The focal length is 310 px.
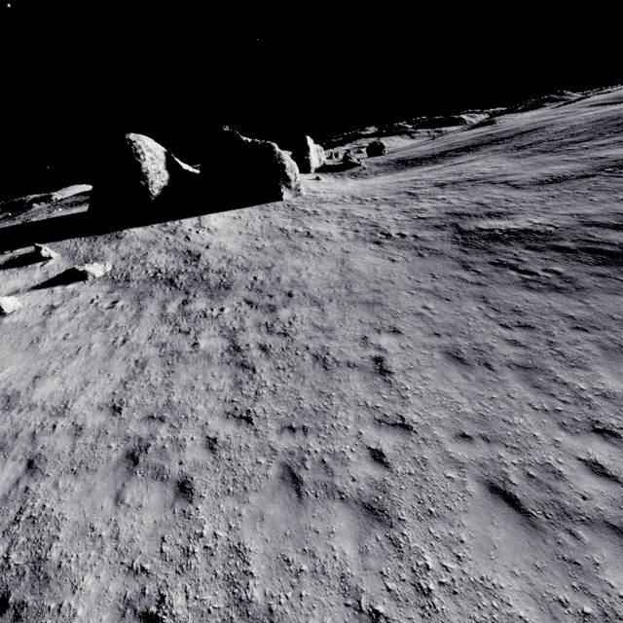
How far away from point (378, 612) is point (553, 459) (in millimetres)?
4451

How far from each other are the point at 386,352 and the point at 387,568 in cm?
586

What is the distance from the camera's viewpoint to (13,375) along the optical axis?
11109 millimetres

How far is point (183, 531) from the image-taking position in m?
6.11

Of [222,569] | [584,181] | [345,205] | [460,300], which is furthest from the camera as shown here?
[345,205]

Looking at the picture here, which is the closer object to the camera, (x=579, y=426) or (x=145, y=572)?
(x=145, y=572)

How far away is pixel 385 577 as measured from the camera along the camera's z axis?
16.6ft

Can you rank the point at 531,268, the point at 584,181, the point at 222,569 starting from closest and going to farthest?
the point at 222,569
the point at 531,268
the point at 584,181

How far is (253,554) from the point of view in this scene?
5.63 m

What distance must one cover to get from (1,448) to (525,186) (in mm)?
32374

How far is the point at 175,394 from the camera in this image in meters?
9.62

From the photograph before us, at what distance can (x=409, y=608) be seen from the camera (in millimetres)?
4688

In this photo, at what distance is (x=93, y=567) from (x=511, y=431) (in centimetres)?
879

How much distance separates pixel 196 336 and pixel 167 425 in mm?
4563

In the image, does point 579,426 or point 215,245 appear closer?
point 579,426

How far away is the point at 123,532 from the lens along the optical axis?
6203 millimetres

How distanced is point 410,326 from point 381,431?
15.5 feet

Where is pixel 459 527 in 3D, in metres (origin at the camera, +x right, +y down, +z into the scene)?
(2.63, 3.83, 5.53)

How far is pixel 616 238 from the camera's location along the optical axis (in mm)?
14133

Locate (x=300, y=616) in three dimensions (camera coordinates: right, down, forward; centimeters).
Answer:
(-17, 469, 479)

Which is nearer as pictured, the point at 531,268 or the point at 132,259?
the point at 531,268

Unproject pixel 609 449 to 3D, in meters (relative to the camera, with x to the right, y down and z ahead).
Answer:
(6.00, 2.77, 6.26)

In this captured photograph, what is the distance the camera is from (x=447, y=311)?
1158 cm
